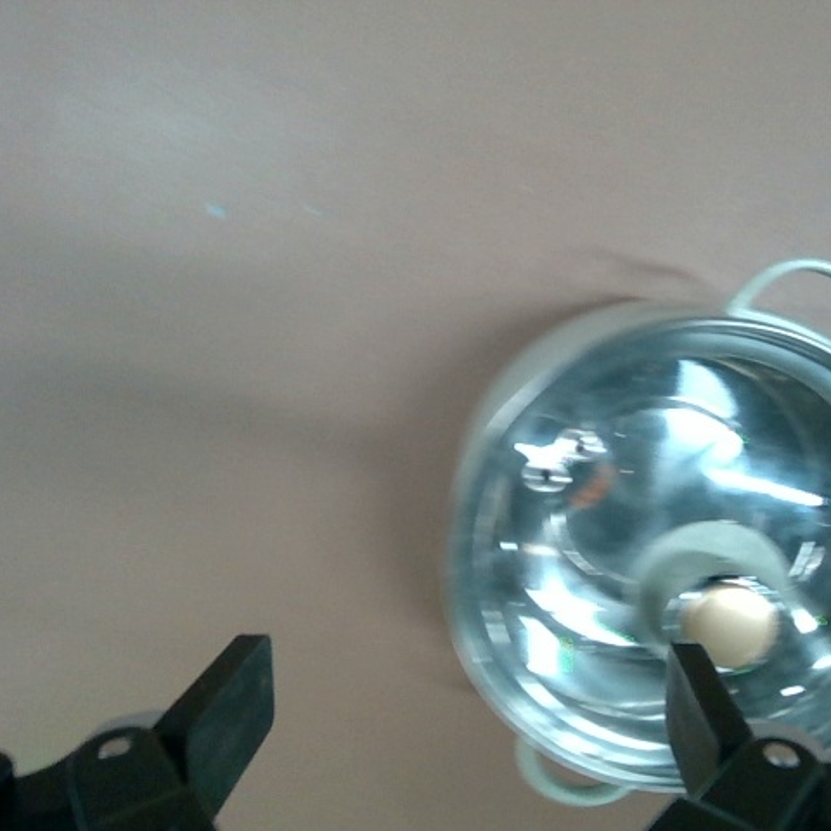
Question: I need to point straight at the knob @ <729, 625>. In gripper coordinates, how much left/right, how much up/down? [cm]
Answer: 9.5 centimeters to the right / 2.6 centimeters down

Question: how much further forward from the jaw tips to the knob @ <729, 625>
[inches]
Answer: 3.8 inches

